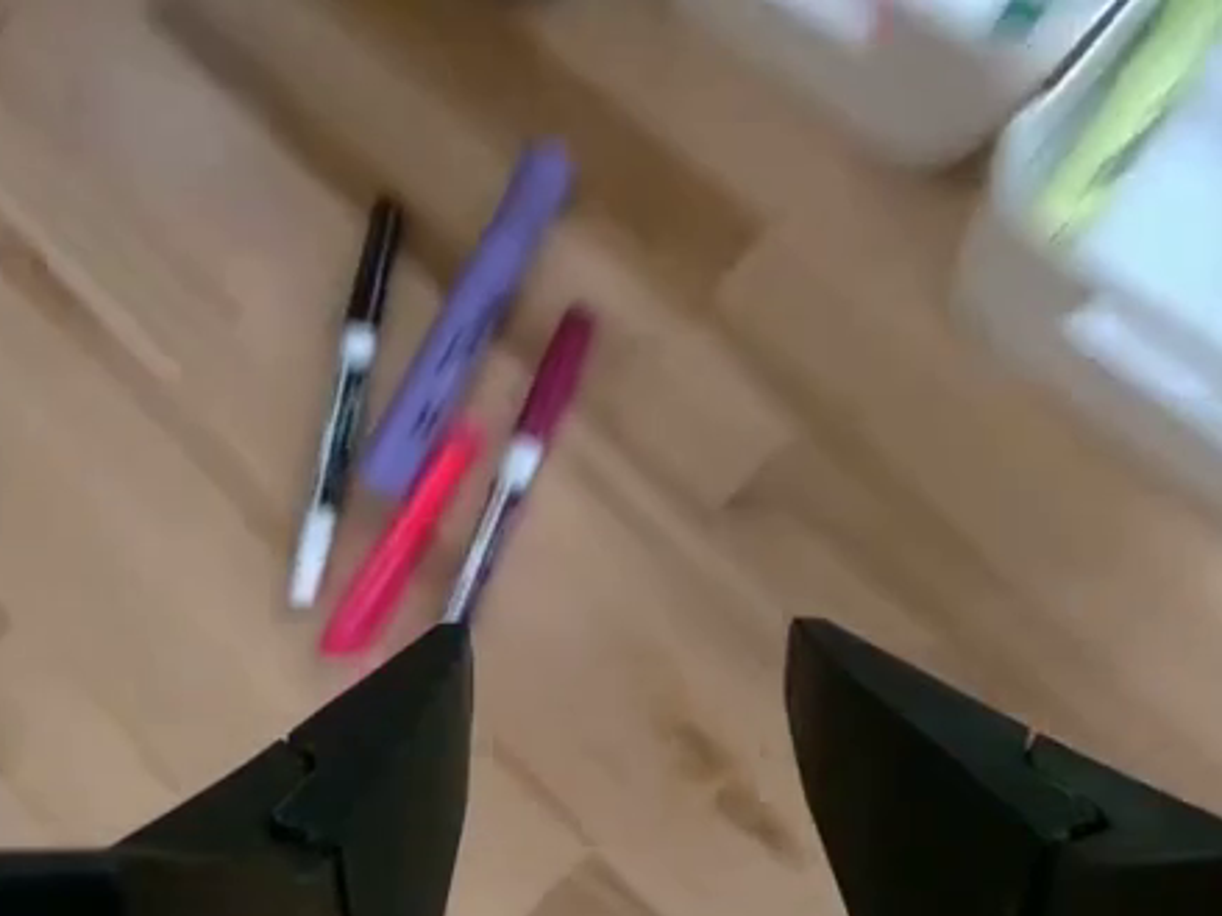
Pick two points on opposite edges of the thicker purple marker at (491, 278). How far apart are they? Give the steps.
Actual size: about 12.2 cm
Opposite edges: (378, 490), (561, 149)
Apparent size = sqrt((561 - 378)^2 + (490 - 149)^2) = 387 px
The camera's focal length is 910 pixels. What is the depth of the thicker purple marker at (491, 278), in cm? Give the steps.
Depth = focal length * actual size / apparent size = 910 * 12.2 / 387 = 28.7 cm
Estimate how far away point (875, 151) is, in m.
0.283
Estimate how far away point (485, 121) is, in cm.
30.5
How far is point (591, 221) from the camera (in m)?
0.295
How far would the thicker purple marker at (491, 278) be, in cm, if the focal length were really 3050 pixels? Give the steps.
Depth = focal length * actual size / apparent size = 3050 * 12.2 / 387 = 96.1 cm
